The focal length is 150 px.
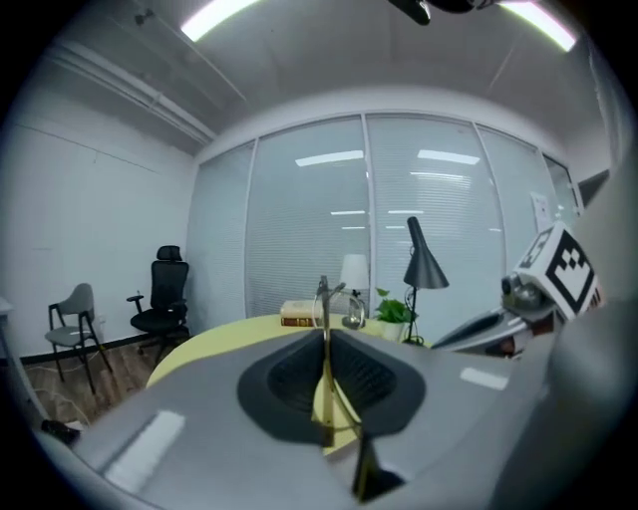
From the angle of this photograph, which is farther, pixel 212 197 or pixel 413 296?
pixel 212 197

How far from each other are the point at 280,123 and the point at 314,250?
4.725 ft

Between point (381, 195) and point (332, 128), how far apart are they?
2.619 feet

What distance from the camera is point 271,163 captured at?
1.28 metres

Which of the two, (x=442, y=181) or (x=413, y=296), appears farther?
(x=442, y=181)

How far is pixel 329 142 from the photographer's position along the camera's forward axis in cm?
113.5

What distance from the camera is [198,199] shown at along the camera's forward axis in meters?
1.58

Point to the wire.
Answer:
(325,299)

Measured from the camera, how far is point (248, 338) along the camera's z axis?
56.2 cm

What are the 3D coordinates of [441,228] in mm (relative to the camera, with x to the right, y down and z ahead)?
(847, -174, 897)

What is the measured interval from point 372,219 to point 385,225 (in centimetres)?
10.3

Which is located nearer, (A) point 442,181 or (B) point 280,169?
(A) point 442,181

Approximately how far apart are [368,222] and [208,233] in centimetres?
168.2

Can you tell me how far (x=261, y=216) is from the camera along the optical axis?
4.155 ft

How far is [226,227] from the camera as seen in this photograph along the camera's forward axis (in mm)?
1389

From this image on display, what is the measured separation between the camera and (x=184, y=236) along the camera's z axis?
159.5cm

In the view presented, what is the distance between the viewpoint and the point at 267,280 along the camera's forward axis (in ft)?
3.99

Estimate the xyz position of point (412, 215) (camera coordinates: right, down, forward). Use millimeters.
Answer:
(640, -266, 955)
